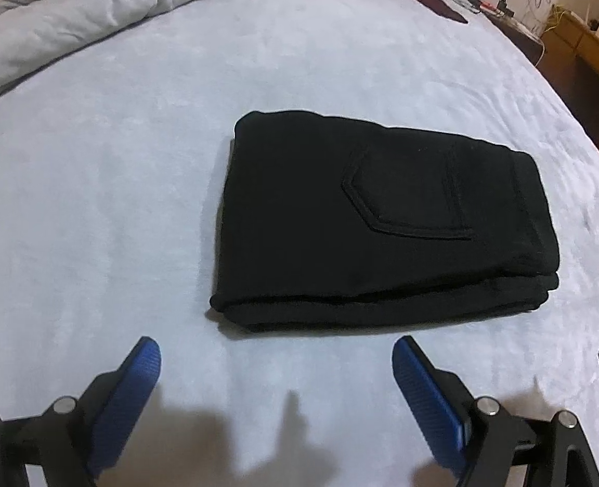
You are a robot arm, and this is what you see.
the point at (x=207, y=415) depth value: 18.7 centimeters
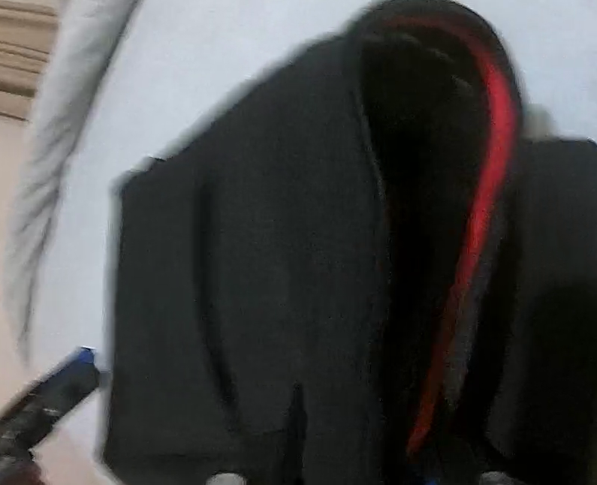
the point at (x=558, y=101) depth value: 13.1 centimeters
